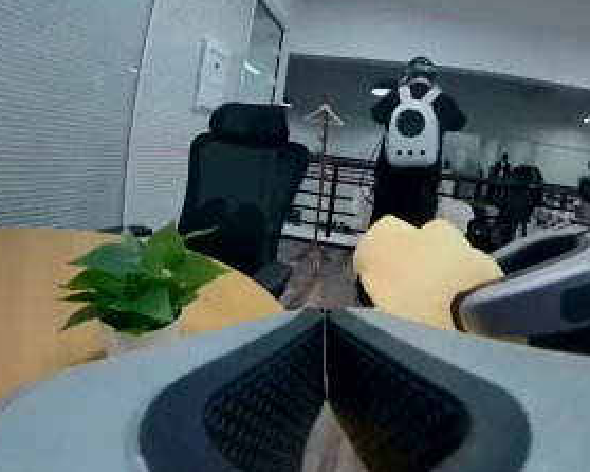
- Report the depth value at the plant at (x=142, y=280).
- 15 inches.
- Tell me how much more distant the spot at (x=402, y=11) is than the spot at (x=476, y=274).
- Around 101 inches deeper.
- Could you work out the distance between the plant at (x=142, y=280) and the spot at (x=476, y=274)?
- approx 14 inches
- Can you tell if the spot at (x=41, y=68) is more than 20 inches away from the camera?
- Yes.
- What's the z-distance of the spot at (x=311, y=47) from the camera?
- The depth is 123 inches.
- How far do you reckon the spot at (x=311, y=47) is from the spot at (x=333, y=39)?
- Around 10 inches.
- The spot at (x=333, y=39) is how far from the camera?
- Estimated at 119 inches.
